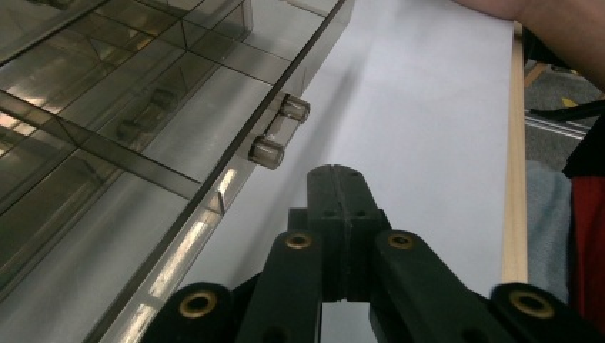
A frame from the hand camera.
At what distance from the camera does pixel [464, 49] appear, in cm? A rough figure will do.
About 24 centimeters.

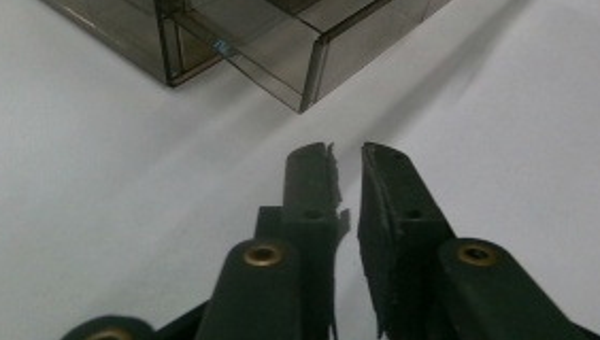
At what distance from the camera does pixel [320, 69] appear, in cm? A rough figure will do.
About 14 centimeters.

